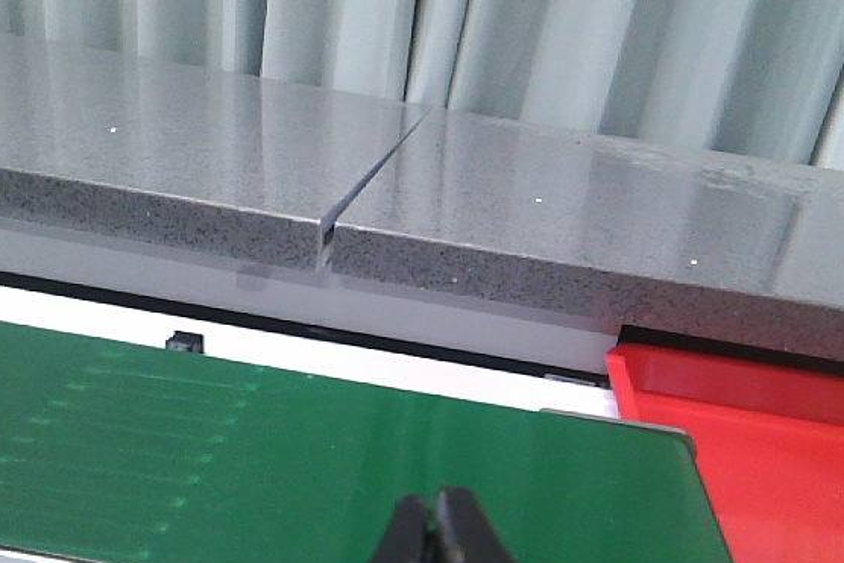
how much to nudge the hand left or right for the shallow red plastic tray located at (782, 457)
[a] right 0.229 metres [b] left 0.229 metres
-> [a]
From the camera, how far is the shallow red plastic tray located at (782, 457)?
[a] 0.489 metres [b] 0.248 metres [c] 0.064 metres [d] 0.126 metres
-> [a]
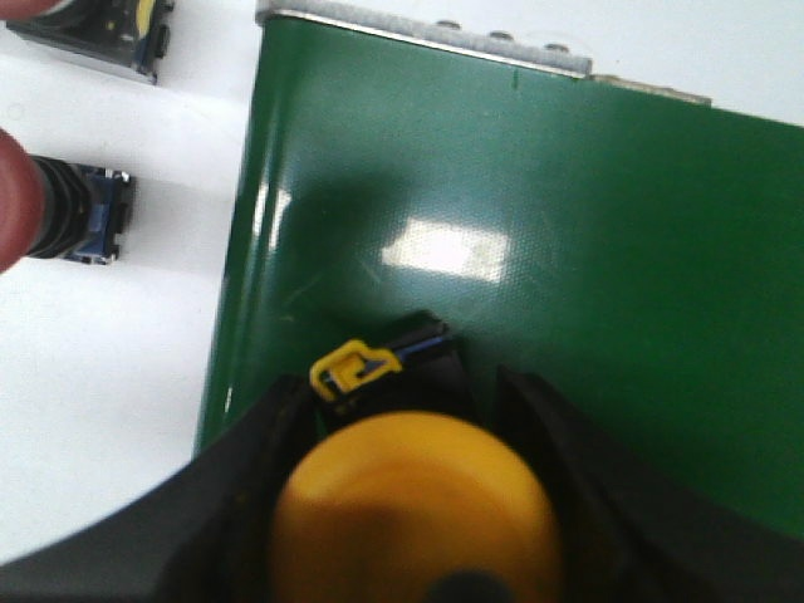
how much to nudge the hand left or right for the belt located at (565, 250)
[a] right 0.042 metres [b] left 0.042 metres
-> [a]
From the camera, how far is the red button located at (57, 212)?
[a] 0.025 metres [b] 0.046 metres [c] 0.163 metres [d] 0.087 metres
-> [c]
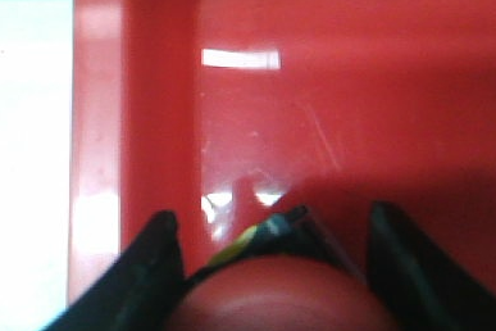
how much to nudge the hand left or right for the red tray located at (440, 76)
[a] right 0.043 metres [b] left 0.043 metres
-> [a]
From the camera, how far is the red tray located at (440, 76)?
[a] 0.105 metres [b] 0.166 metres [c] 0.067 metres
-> [b]
